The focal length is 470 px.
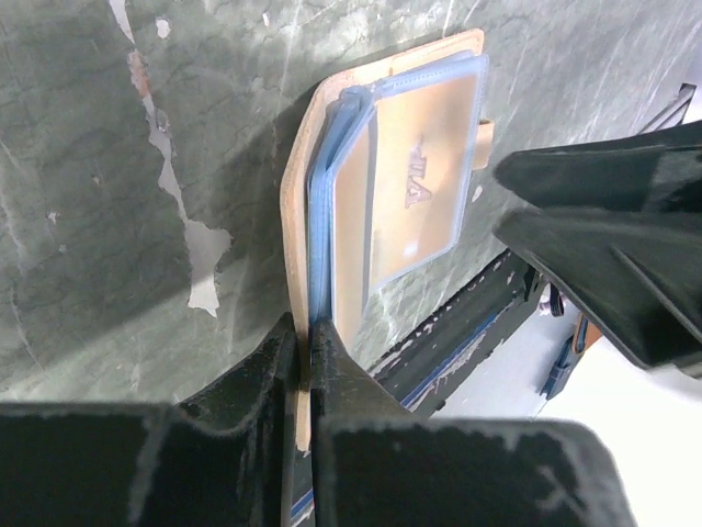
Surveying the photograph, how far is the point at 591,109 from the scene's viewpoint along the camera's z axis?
35.8 centimetres

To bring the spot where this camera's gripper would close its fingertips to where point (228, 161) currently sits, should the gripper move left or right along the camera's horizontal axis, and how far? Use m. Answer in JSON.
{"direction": "left", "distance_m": 0.023}

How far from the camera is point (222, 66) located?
0.126m

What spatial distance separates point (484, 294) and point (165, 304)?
0.873ft

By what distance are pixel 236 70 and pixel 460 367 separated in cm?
30.0

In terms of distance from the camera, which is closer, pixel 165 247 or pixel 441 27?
pixel 165 247

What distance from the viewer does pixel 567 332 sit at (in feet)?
2.293

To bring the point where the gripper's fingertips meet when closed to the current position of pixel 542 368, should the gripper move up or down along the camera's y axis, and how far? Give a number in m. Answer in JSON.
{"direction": "down", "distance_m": 0.130}

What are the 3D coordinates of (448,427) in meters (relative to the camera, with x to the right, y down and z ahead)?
(0.007, 0.012, 0.034)

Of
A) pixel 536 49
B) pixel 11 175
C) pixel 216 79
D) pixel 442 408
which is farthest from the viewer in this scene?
pixel 442 408

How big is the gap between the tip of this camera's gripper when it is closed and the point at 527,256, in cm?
8.0

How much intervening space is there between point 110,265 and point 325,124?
0.252 ft

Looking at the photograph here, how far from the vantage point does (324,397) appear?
83mm

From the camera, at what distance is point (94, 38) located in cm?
10.1

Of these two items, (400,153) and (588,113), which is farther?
(588,113)

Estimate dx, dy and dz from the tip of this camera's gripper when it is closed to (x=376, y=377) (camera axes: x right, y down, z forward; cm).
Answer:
(2.9, 5.0, 13.8)

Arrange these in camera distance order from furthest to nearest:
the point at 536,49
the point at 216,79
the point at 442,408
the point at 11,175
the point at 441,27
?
the point at 442,408 → the point at 536,49 → the point at 441,27 → the point at 216,79 → the point at 11,175

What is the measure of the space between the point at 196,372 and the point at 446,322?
0.201 meters

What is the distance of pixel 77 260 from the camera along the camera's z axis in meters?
0.119

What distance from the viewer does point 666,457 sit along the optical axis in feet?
2.907

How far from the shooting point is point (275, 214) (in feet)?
0.543

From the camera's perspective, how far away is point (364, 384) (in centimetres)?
9.0

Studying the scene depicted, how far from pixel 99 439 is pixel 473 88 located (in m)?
0.208

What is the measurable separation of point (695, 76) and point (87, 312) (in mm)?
714

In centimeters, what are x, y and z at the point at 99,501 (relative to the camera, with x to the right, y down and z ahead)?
(-1.6, 1.5, 2.9)

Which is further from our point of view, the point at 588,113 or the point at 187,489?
the point at 588,113

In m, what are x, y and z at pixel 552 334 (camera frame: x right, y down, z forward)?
(0.261, 0.092, 0.626)
